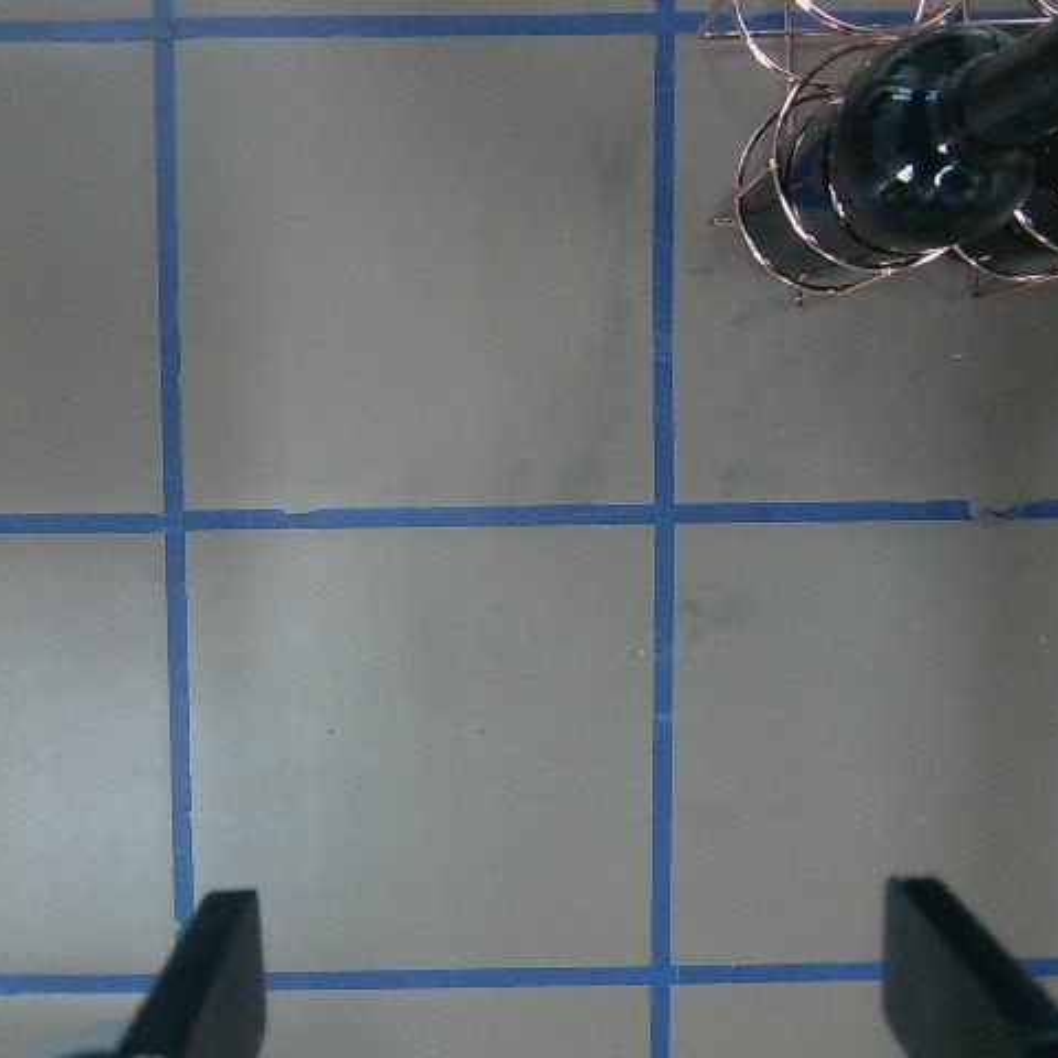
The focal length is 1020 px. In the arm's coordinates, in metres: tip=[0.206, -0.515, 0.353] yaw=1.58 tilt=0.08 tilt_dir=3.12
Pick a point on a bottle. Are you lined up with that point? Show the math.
Bottle: at (926, 157)
Going straight down, the gripper lands at: (515, 633)
Offset right in the picture ≈ 0.131 m
Offset up in the picture ≈ 0.175 m
Picture right, in the arm's axes = (cos(yaw), sin(yaw)) = (cos(1.58), sin(1.58)) = (-0.009, 1.000)
Picture up, in the arm's axes = (-sin(yaw), cos(yaw)) = (-1.000, -0.009)
Move = offset right * picture right + offset up * picture up = 0.131 * (-0.009, 1.000) + 0.175 * (-1.000, -0.009) = (-0.176, 0.129) m
Target = tip + move = (0.206, -0.515) + (-0.176, 0.129) = (0.030, -0.386) m
Length of the move = sqrt((-0.176)^2 + 0.129^2) = 0.218 m
Lined up (within 0.02 m)? 0.218 >= 0.02, so no
